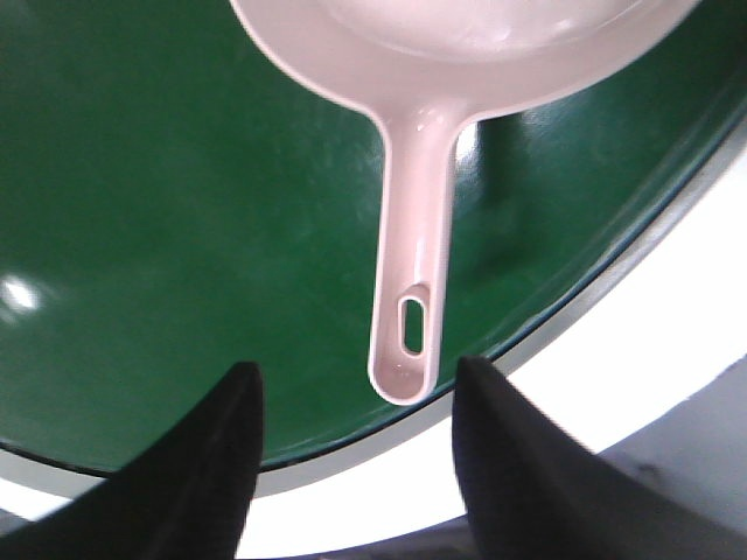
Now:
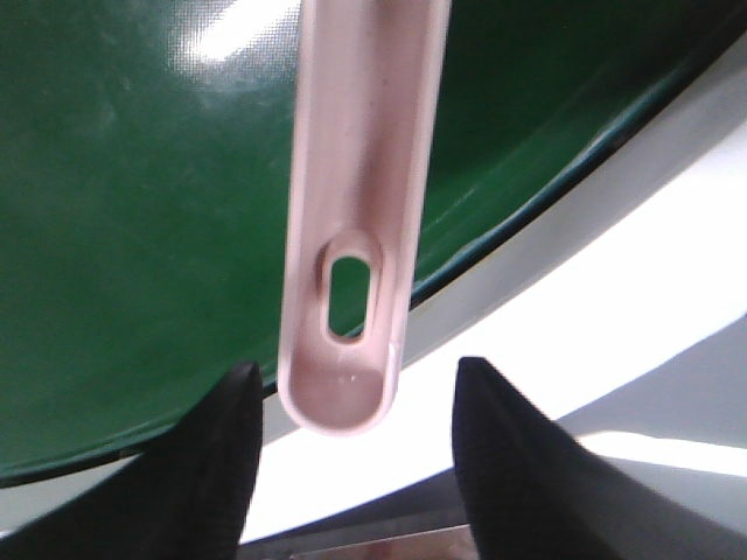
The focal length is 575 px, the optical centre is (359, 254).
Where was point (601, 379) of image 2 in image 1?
[612, 422]
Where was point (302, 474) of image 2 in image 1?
[405, 483]
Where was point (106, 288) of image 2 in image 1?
[294, 332]
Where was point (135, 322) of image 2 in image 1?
[309, 358]
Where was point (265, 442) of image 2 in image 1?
[380, 452]
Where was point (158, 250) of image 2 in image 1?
[326, 307]
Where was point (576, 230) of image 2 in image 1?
[579, 306]
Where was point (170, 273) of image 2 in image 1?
[333, 324]
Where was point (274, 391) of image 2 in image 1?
[394, 421]
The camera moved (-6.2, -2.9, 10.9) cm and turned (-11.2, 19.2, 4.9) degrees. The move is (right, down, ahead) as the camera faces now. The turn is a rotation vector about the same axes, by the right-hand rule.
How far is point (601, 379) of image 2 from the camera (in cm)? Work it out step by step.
Match in image 1: (612, 422)
Lens distortion: small
Corrected for the turn = (612, 422) rotated by (11.2, -19.2, -4.9) degrees = (407, 284)
Parallax in x = 407 - 601 = -194 px
Pixels from centre = 407 - 359 = 48 px
Depth = (focal length · move right - pixels from centre · move ahead) / parallax = (575 · (-6.2) - 48 · 10.9) / (-194) = (-3565 - 523.2) / (-194) = -4088.2 / (-194) = 21.1 cm
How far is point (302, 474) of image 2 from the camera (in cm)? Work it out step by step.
Match in image 1: (405, 483)
Lens distortion: small
Corrected for the turn = (405, 483) rotated by (11.2, -19.2, -4.9) degrees = (226, 367)
Parallax in y = 367 - 474 = -107 px
Pixels from centre = 367 - 254 = 113 px
Depth = (focal length · move down - pixels from centre · move ahead) / parallax = (575 · (-2.9) - 113 · 10.9) / (-107) = (-1667.5 - 1231.7) / (-107) = -2899.2 / (-107) = 27.1 cm
